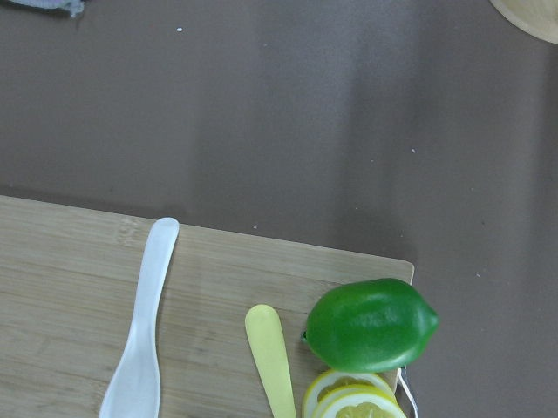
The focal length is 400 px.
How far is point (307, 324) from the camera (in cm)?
22.8
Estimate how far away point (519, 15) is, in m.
0.260
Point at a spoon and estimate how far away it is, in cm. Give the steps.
Pixel: (264, 331)
Edge pixels: (256, 365), (287, 359)
Size in the image = √((287 - 256)² + (365 - 359)²) = 32 px
Actual size ≈ 1.9 cm
Depth = focal length × actual size / size in the image = 400 × 1.9 / 32 = 23.8 cm
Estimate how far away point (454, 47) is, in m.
0.267
